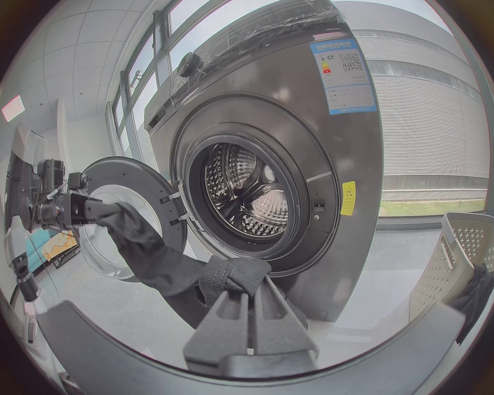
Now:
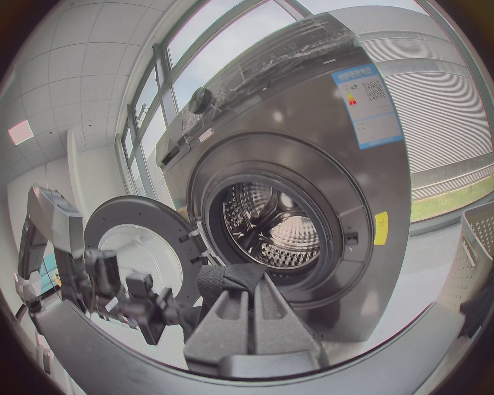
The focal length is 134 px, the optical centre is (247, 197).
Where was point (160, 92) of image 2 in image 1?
[156, 58]
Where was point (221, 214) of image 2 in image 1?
[202, 178]
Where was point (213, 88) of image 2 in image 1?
[201, 53]
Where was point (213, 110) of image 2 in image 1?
[198, 74]
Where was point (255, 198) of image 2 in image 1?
[240, 170]
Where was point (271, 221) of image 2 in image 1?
[252, 193]
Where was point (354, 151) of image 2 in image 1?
[324, 116]
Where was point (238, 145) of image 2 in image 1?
[219, 107]
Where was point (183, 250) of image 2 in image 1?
[163, 211]
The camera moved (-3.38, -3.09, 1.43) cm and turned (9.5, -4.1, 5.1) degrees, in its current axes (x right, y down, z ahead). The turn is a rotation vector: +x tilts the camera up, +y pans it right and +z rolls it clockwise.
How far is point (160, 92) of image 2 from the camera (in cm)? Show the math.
Match in image 1: (156, 58)
Lens distortion: too large to triangulate
Estimated depth ≈ 111.0 cm
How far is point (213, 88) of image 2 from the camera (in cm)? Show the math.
Match in image 1: (201, 53)
Lens distortion: too large to triangulate
Estimated depth ≈ 21.4 cm
